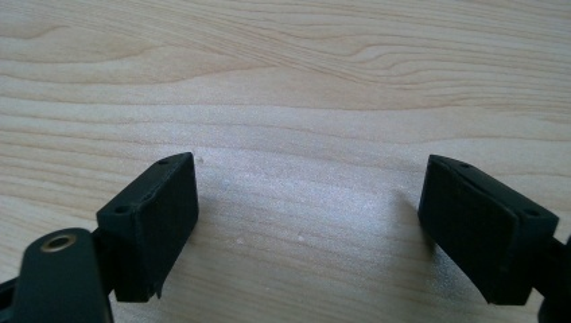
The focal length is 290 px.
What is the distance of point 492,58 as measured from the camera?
0.449 ft

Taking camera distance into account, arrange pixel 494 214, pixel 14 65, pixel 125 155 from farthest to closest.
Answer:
pixel 14 65
pixel 125 155
pixel 494 214

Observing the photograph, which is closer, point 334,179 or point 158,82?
point 334,179

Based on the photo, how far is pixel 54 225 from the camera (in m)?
0.101

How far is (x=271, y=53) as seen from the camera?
0.451 feet

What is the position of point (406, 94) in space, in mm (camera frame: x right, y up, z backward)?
(53, 29, -126)

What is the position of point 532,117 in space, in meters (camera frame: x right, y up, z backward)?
(0.104, 0.019, -0.121)

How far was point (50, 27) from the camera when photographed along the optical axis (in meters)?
0.145

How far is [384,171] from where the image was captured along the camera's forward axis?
0.110m

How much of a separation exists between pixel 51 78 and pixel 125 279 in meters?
0.115

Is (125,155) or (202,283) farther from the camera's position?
(125,155)

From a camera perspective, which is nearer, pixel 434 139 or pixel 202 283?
pixel 202 283

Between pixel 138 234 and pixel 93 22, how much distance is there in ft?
0.456

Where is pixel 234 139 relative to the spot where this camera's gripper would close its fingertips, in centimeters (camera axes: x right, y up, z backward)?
(-2.9, 1.7, -0.4)

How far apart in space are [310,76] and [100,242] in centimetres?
10.3

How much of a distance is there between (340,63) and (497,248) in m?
0.098

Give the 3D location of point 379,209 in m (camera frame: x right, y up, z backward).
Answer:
(0.034, -0.017, -0.103)

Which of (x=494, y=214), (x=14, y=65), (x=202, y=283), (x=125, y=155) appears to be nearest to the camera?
(x=494, y=214)

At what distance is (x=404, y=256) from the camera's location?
96 millimetres

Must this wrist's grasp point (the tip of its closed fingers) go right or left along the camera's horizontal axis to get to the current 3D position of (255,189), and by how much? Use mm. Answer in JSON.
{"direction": "left", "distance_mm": 20}

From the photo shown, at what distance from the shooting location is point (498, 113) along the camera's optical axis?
0.401 feet

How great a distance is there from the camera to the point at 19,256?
0.095m

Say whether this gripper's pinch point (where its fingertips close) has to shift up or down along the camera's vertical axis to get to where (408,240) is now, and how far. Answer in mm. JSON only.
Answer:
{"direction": "down", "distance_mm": 18}

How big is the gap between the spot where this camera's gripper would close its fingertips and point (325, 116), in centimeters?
3.0

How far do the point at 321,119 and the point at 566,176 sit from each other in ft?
0.310

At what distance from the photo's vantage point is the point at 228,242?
0.322 feet

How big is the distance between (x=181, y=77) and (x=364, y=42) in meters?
0.088
